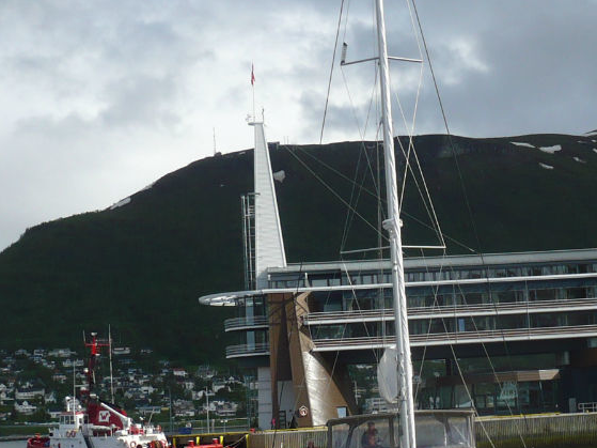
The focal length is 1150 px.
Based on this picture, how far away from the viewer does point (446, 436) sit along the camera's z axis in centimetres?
2909

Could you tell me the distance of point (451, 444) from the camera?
28.9 metres

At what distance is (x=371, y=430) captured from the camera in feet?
95.7

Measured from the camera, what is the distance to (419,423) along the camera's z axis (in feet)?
96.1

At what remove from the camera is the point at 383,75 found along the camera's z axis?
28.8m

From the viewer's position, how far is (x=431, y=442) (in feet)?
95.0
